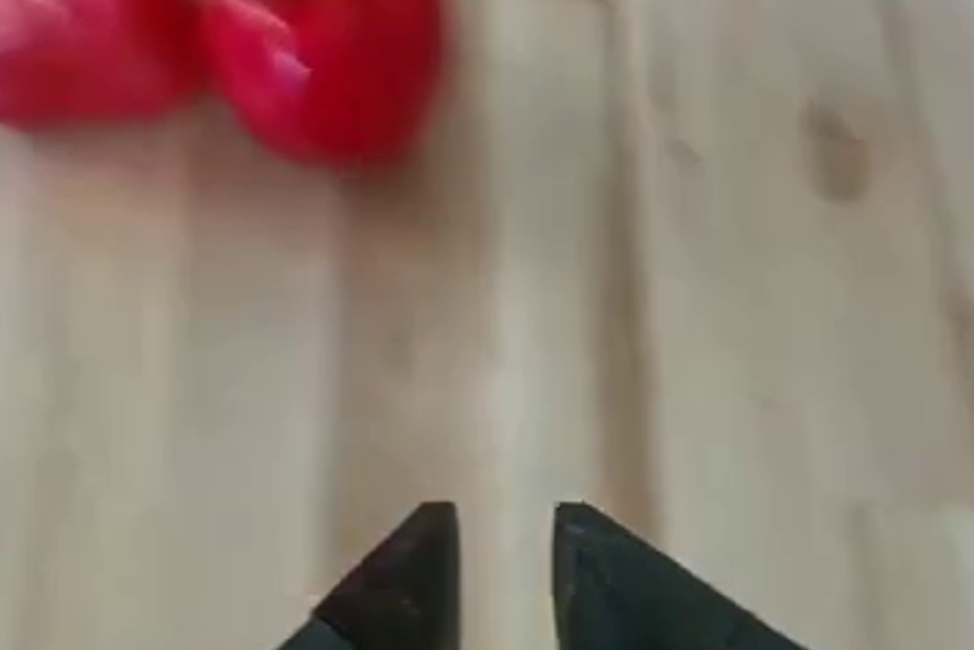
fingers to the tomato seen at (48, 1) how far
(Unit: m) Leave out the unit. 0.180
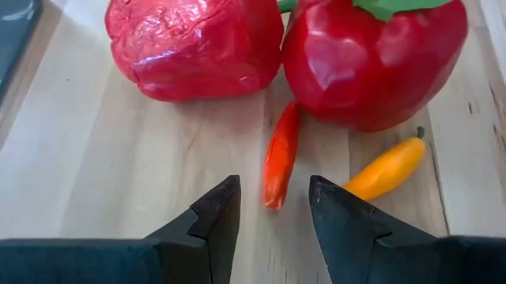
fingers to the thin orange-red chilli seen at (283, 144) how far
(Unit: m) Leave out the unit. 0.021
